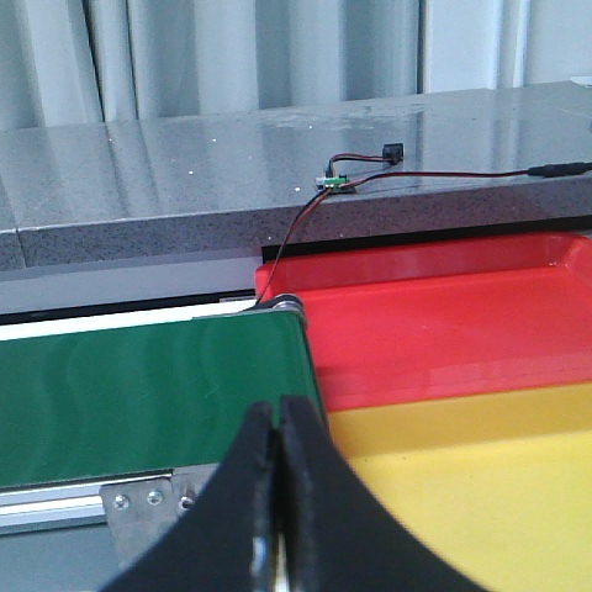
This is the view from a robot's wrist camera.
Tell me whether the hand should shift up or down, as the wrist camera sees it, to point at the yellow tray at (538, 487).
down
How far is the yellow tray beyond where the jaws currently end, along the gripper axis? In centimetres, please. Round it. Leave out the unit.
19
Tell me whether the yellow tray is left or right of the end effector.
right
